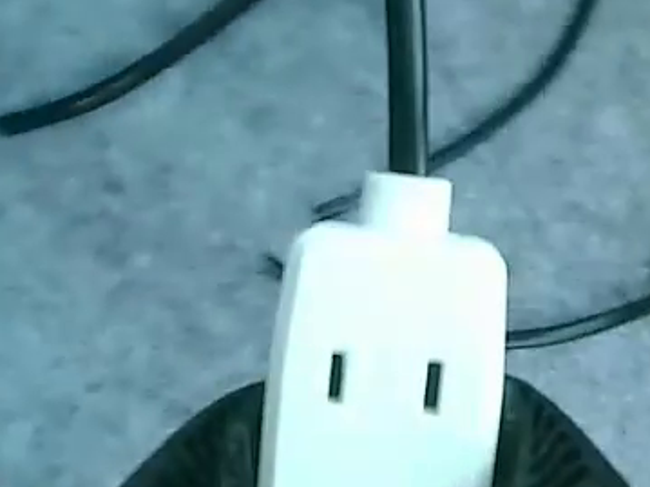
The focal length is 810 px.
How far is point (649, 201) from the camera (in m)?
0.230
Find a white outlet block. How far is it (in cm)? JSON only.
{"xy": [384, 368], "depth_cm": 11.5}
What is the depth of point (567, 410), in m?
0.240
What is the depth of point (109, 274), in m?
0.213
